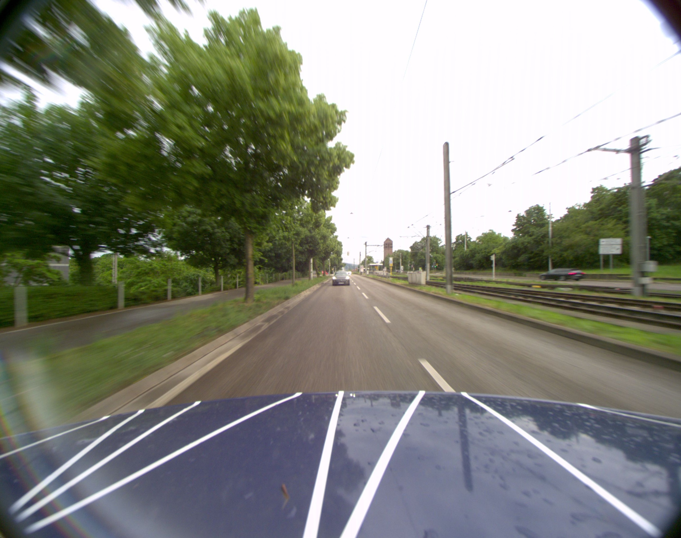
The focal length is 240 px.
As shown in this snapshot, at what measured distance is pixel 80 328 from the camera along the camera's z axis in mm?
6699

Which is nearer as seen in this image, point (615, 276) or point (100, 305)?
point (100, 305)

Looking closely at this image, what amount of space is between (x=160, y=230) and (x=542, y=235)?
149ft

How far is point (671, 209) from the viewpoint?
34766 mm

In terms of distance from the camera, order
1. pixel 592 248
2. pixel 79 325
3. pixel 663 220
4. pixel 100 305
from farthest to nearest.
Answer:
pixel 663 220 > pixel 592 248 > pixel 100 305 > pixel 79 325

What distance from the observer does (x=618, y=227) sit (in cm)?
3108

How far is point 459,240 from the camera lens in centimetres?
7406

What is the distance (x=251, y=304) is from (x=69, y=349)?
501 centimetres

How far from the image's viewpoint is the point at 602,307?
9.77 metres

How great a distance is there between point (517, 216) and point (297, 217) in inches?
2110

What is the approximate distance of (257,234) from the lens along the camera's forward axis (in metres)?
9.51

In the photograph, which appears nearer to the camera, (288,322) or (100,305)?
(288,322)

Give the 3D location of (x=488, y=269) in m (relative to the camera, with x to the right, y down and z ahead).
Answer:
(30.78, -0.53, 50.12)

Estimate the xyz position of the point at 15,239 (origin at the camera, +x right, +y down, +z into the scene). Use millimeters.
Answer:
(-10560, -1026, 7729)

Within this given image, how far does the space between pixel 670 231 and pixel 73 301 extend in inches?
2293

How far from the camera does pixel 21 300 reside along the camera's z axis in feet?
21.5

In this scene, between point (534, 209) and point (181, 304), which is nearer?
point (181, 304)

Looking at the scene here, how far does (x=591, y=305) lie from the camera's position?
1016cm

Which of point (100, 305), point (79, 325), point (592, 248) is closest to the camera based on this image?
point (79, 325)

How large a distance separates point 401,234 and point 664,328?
26433 mm

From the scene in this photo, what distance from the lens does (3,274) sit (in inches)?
845

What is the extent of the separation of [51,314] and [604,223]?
58.6m

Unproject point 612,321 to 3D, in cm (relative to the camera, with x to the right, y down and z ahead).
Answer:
(802, 148, 709)
